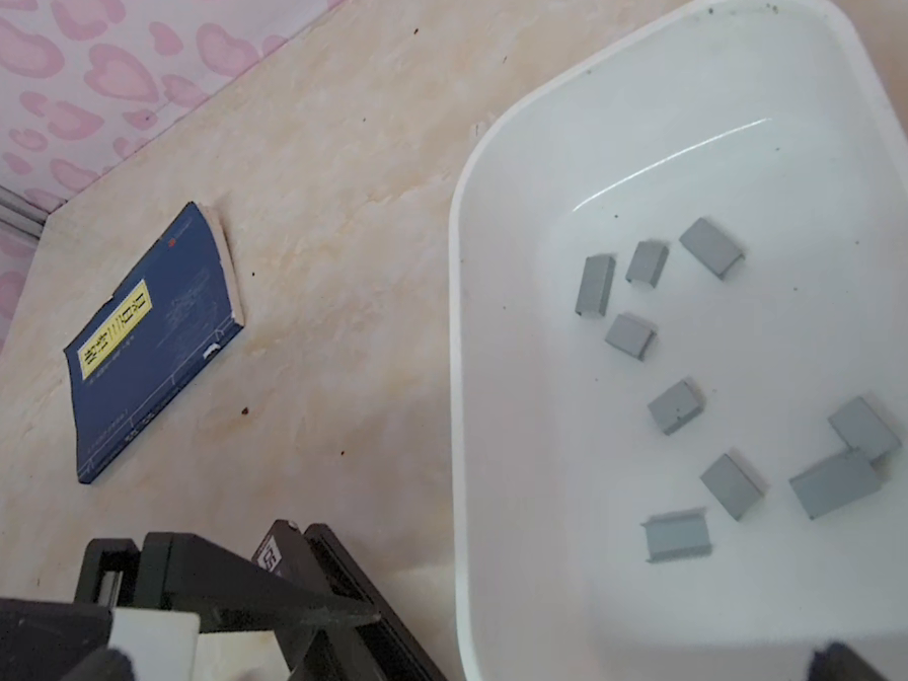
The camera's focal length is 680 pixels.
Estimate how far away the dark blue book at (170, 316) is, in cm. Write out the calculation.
Real span ≈ 19.0 cm
Opposite edges: (75, 427), (227, 251)
Span in the image = √((227 − 75)² + (427 − 251)²) = 233 px
Distance from the camera = focal length × real span / span in the image = 680 × 19.0 / 233 = 55.5 cm
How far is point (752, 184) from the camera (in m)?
0.29
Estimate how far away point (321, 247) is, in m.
0.47
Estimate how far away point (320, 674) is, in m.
0.25
